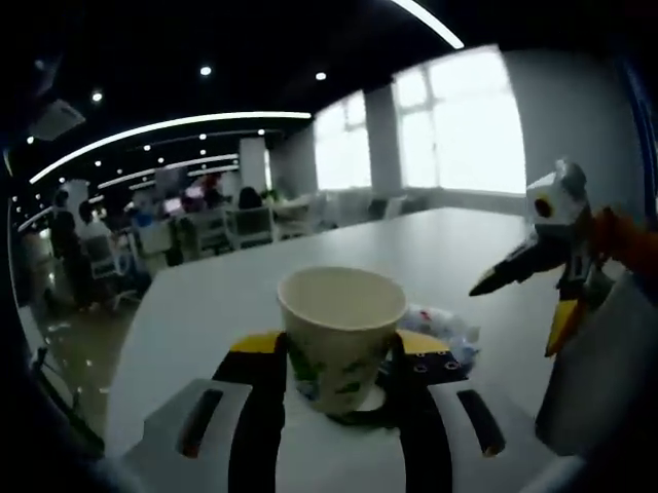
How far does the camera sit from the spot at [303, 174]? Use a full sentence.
Along the camera's viewing axis, the spot at [303, 174] is 5.10 m out.
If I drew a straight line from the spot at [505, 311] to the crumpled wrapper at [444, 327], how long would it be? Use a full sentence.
In the real scene, the spot at [505, 311] and the crumpled wrapper at [444, 327] are separated by 0.21 m, point to point.
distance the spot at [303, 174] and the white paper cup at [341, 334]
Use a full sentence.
The spot at [303, 174] and the white paper cup at [341, 334] are 5.35 m apart.
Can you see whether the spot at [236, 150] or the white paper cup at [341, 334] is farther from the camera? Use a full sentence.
Of the spot at [236, 150] and the white paper cup at [341, 334], the one with the larger depth is the spot at [236, 150].
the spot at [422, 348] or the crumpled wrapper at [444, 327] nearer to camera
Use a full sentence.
In the comparison between the spot at [422, 348] and the crumpled wrapper at [444, 327], the closer to the camera is the spot at [422, 348].
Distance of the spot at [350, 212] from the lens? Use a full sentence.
The z-distance from the camera to the spot at [350, 212] is 2.62 m.
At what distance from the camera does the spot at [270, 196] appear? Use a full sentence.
Seen from the camera, the spot at [270, 196] lies at a depth of 3.27 m.
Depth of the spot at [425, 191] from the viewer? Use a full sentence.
Measured from the camera, the spot at [425, 191] is 2.62 m away.
